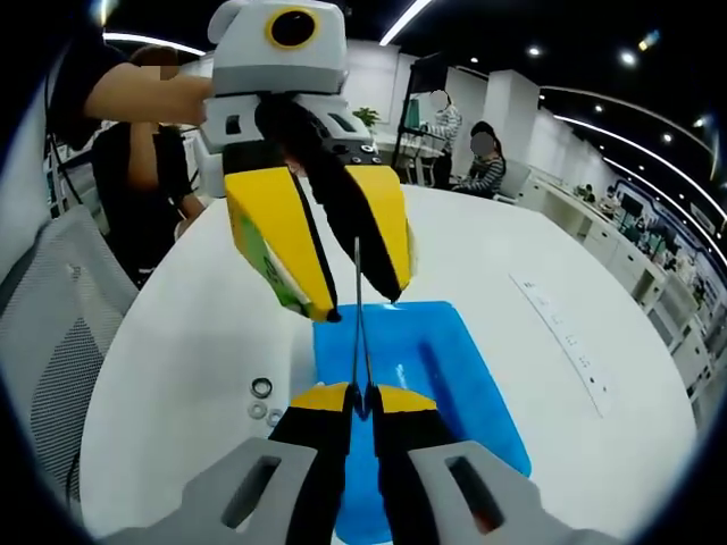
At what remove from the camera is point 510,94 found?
8.111 feet

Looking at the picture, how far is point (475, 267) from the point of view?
36.7 centimetres

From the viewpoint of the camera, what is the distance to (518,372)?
20.9 centimetres

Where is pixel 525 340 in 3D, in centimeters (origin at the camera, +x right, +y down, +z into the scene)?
(20.3, 8.0, 24.9)

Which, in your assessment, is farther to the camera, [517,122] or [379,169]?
[517,122]

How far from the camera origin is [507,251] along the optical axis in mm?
441

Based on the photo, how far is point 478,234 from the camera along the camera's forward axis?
482 millimetres

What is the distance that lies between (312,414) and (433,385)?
0.149 m

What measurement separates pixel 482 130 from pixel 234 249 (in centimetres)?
208.2

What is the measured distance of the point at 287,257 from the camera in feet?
0.219

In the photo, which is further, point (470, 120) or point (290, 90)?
point (470, 120)

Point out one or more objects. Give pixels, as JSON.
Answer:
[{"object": "tweezers", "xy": [359, 318]}]

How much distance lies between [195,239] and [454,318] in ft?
1.327

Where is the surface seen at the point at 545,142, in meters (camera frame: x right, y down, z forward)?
(3.668, -2.744, 3.250)

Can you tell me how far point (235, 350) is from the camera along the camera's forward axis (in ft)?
0.641

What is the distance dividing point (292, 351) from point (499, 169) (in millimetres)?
2057

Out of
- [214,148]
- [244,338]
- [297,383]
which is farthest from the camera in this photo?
[244,338]

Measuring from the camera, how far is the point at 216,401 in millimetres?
151
